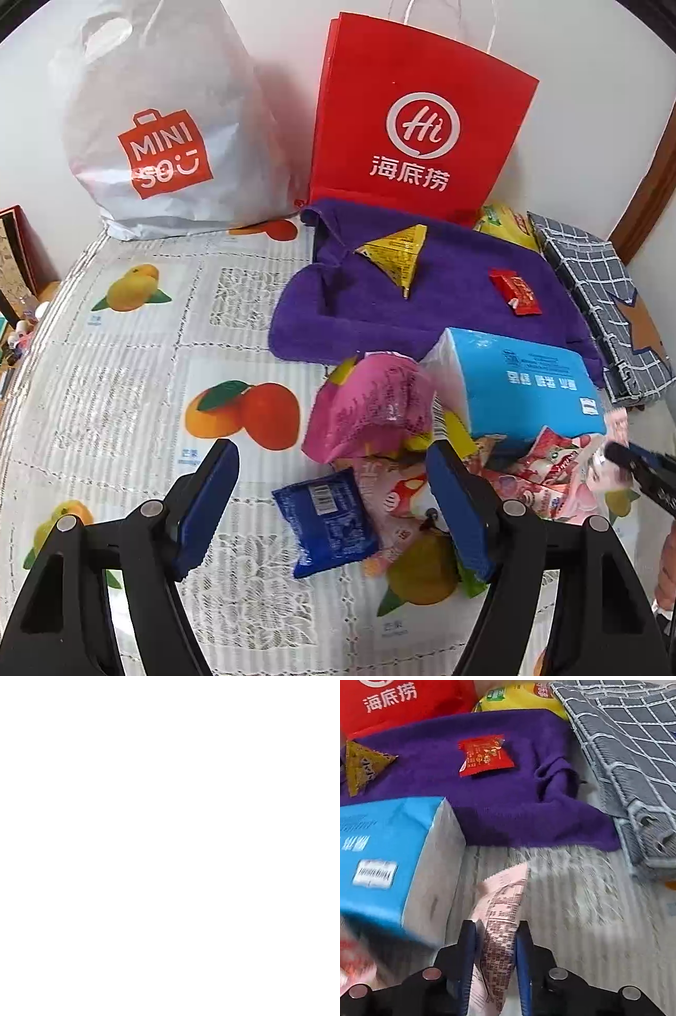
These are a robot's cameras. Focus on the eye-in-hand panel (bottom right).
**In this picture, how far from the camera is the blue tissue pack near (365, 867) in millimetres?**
114 millimeters

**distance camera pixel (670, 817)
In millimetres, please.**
142 millimeters

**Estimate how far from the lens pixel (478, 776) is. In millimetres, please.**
241 millimeters

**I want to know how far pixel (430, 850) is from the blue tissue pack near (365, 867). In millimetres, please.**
38 millimeters

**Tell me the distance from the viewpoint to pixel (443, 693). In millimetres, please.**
277 millimeters

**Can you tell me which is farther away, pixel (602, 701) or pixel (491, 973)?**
pixel (602, 701)

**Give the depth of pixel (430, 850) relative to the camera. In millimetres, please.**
127 millimeters

